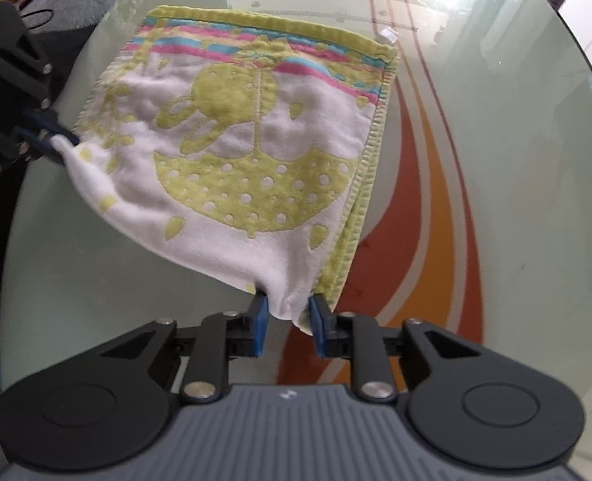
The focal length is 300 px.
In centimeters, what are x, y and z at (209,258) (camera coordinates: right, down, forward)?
(-4.0, 0.8, 13.8)

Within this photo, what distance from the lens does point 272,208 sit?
14.8cm

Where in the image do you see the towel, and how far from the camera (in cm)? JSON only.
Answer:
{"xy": [254, 162], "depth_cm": 15.4}

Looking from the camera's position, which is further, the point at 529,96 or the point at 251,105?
the point at 529,96

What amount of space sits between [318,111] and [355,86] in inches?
1.35

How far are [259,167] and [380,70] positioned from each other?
4.15 inches

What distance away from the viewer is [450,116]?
211 millimetres

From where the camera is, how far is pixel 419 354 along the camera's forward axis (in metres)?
0.071

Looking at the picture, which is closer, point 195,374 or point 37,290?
point 195,374

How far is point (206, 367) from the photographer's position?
0.212 feet

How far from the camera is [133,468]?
0.032 meters

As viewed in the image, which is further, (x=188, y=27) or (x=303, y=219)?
(x=188, y=27)

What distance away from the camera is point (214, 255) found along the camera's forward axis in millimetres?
138

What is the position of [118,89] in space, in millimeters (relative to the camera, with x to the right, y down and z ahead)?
(-123, -105, 165)

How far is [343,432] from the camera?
0.045 meters

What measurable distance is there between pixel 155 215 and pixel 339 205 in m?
0.093

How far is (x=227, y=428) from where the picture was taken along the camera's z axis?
45mm

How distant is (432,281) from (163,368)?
17.1 cm
